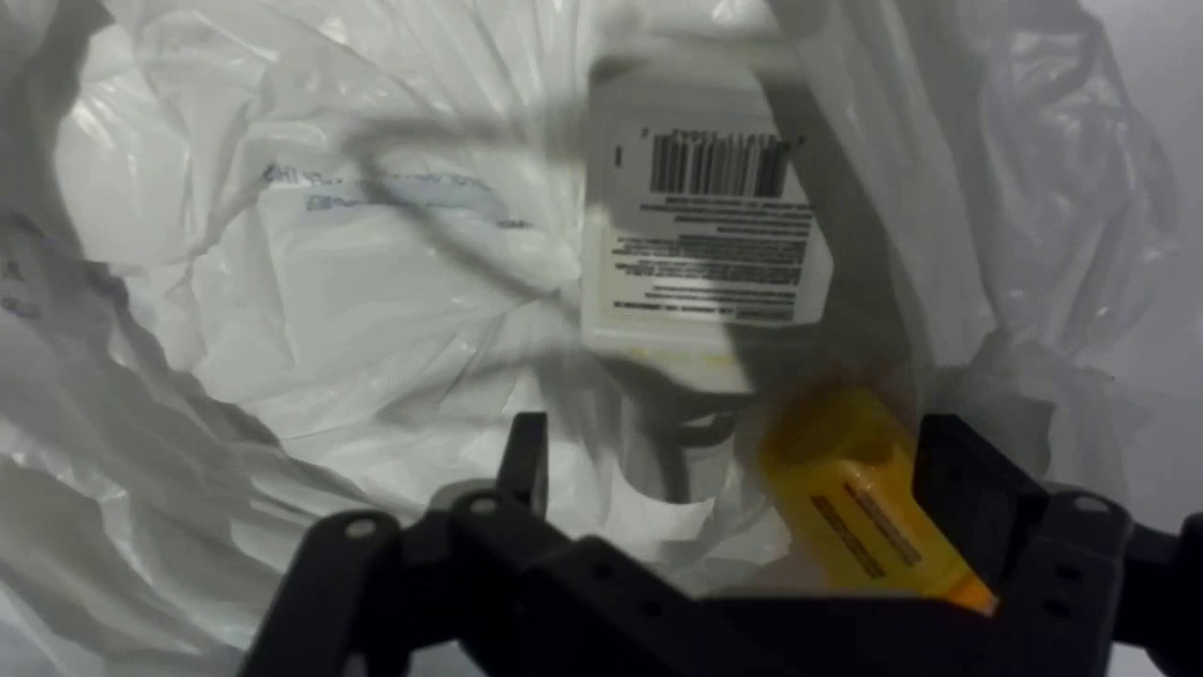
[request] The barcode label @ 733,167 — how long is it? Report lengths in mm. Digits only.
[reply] 27
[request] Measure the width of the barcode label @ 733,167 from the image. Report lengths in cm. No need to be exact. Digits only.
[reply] 1
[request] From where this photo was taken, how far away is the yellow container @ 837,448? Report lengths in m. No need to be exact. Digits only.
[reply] 0.18
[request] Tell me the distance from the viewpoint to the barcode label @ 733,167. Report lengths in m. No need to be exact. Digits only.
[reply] 0.14
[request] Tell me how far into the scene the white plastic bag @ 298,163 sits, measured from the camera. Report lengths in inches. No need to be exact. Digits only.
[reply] 7
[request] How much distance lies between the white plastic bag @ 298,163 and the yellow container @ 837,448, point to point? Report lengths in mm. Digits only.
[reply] 154
